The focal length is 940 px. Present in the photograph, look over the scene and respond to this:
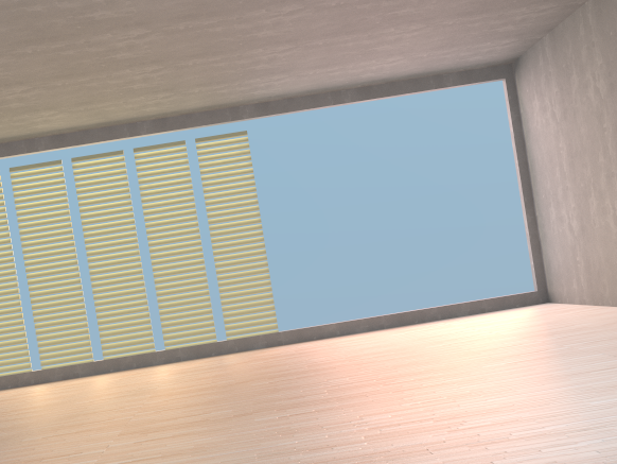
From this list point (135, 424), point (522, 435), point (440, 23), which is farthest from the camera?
point (440, 23)

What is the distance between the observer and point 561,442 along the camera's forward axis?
10.1 feet

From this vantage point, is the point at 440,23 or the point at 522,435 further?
the point at 440,23

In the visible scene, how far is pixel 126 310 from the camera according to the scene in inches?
374

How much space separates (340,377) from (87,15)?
275 cm

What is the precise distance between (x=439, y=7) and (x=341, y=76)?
2019 millimetres

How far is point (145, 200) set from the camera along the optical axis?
9.56m

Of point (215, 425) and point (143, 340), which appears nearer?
point (215, 425)

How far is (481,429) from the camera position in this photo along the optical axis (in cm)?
351

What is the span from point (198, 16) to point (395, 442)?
3.72 metres

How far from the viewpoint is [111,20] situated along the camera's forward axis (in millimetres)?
6065

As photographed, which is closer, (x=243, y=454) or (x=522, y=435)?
(x=522, y=435)

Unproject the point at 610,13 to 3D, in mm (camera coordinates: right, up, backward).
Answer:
(2270, 1639, -7389)

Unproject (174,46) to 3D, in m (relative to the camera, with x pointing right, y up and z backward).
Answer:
(-0.98, 1.35, -6.94)

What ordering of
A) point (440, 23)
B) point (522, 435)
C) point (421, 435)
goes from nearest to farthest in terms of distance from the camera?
1. point (522, 435)
2. point (421, 435)
3. point (440, 23)

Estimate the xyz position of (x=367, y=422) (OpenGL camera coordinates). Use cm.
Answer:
(26, -82, -405)

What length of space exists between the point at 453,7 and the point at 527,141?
282cm

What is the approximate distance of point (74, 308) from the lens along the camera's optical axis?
372 inches

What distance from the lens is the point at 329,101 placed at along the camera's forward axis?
972cm

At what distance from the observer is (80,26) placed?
6.05 metres

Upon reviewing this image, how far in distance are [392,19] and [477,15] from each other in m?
0.77

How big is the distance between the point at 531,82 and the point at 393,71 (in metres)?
1.34

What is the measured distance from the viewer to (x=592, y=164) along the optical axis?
8125mm
